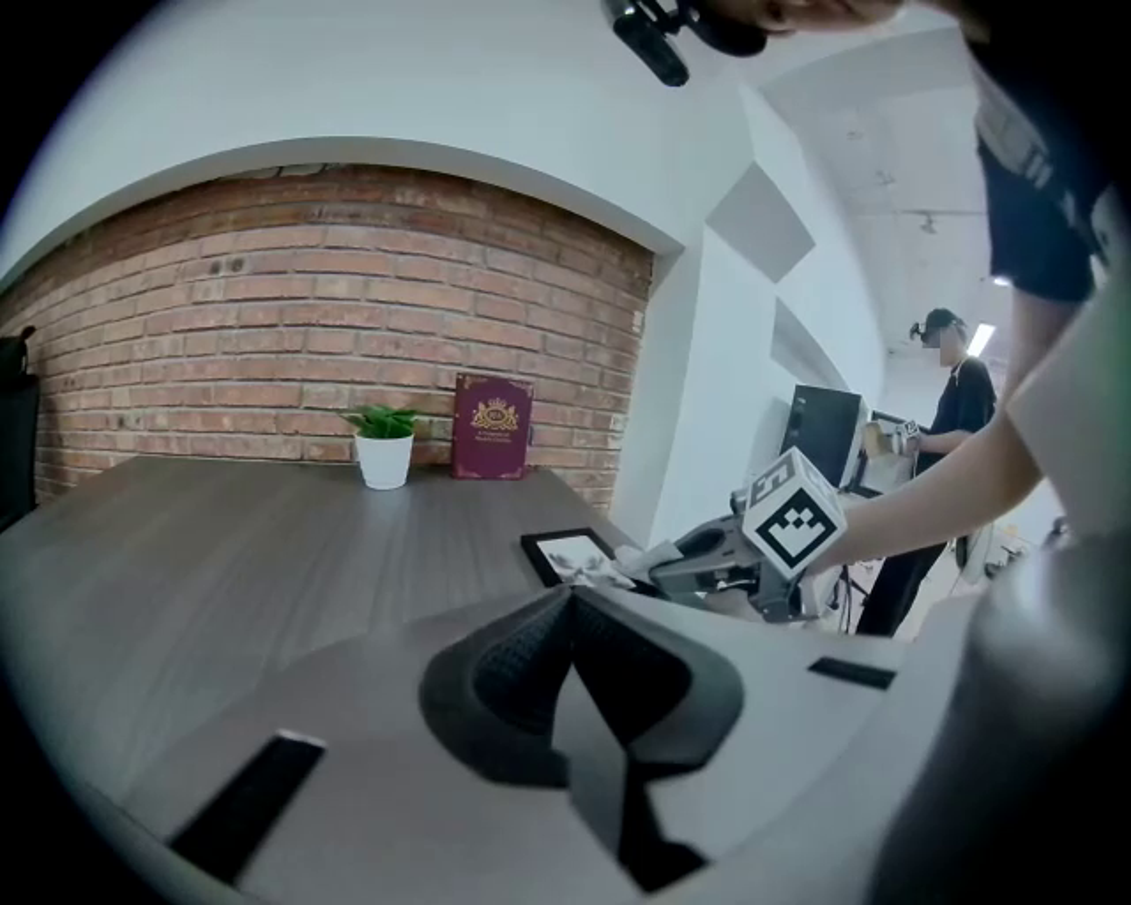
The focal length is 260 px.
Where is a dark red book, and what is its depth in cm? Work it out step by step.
Location: (495, 428)
Edge pixels: (452, 425), (528, 430)
Span in the image = sqrt((528 - 452)**2 + (430 - 425)**2) = 76 px
Physical span ~ 16.2 cm
Distance = focal length * physical span / span in the image = 260 * 16.2 / 76 = 55.4 cm
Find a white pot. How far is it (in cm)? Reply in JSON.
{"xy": [382, 449], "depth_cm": 40.9}
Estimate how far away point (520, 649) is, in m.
0.070
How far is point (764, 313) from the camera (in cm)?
67.2
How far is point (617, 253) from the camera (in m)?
0.643
